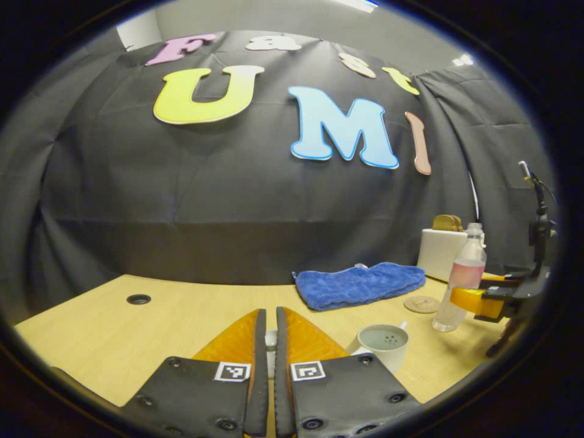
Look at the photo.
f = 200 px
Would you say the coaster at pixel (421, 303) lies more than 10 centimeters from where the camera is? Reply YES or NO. YES
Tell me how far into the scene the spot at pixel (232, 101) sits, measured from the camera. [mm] That's 439 millimeters.
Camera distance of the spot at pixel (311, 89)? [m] 0.525 meters.
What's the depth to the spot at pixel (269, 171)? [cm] Somewhere near 48.1 centimeters.
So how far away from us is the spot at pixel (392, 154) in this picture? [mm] 571 millimeters.
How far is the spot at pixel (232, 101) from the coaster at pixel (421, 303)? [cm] They're about 74.5 centimeters apart.
